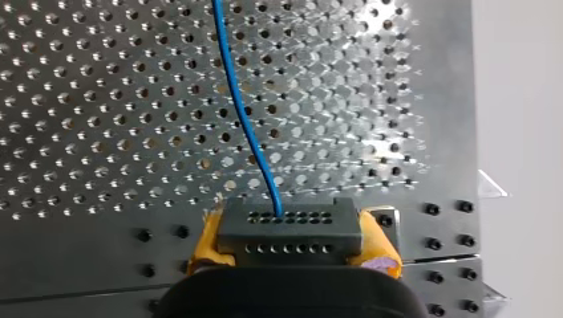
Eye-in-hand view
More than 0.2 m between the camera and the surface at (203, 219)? Yes
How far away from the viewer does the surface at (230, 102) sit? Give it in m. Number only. 0.322
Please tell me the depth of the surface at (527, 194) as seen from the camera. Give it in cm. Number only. 36.9
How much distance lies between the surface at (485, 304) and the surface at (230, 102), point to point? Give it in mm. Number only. 295
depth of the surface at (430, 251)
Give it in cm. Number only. 34.7
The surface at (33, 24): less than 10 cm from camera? No
